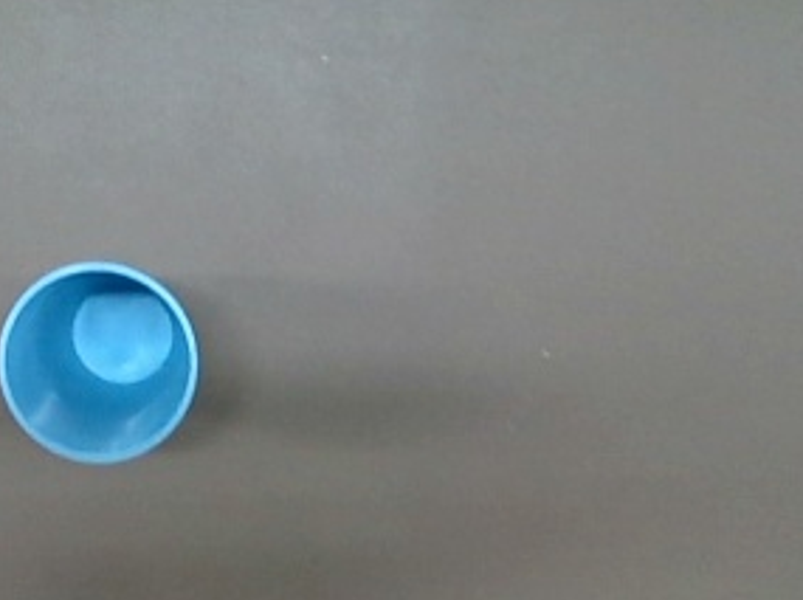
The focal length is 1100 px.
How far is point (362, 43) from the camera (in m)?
0.490
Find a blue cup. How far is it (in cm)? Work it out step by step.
Position in the image: (100, 359)
Edge pixels: (98, 263), (98, 463)
Span in the image = 463 - 263 = 200 px
Real span ≈ 9.4 cm
Distance = focal length × real span / span in the image = 1100 × 9.4 / 200 = 51.7 cm
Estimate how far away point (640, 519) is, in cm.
55.3
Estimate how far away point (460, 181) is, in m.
0.507
